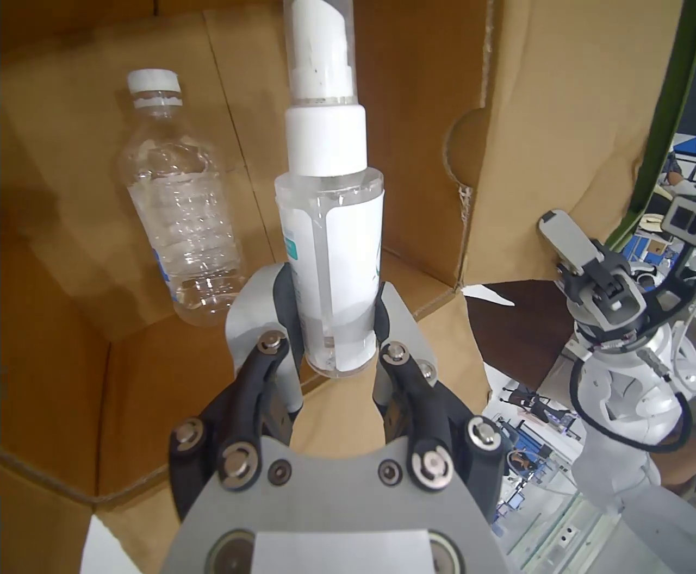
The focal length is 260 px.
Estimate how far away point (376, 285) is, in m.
0.12
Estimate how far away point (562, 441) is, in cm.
383.9
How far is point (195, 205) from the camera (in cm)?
19.9
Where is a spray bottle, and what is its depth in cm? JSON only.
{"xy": [327, 218], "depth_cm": 8.7}
